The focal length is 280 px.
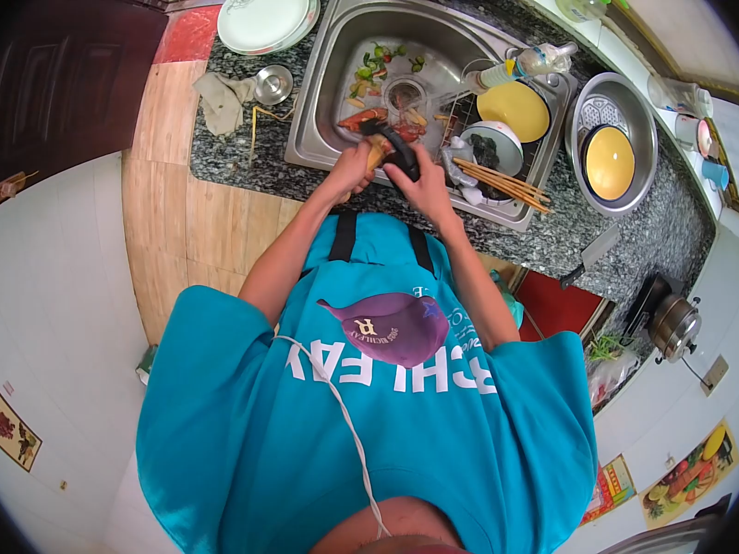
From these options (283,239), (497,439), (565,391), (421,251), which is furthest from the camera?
(421,251)

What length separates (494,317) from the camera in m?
0.39

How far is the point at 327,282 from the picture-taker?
1.105 feet

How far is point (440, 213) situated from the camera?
0.43 metres

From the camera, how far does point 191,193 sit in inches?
48.70

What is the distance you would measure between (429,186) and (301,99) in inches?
11.96

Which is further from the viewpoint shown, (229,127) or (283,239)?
(229,127)

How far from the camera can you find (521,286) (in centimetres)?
140.2

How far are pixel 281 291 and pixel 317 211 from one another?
13.3 cm

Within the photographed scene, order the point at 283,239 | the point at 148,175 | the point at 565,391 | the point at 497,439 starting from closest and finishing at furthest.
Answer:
the point at 497,439 < the point at 565,391 < the point at 283,239 < the point at 148,175

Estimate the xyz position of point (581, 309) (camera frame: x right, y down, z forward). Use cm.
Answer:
(88.2, 13.9, 93.2)

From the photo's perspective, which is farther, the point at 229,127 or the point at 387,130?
the point at 229,127

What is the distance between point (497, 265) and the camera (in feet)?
4.78

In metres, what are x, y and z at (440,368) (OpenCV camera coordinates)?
(0.067, 0.086, 0.251)

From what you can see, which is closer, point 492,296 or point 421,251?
point 492,296

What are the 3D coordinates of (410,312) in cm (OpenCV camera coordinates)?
(4.5, 3.8, 30.4)

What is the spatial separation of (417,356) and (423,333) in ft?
0.09

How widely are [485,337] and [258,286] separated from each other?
0.34 meters

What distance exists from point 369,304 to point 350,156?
0.863 ft

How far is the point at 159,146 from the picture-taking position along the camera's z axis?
42.12 inches

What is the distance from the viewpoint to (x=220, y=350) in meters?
0.25

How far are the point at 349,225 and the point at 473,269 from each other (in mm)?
221

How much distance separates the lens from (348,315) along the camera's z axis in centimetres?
30.5
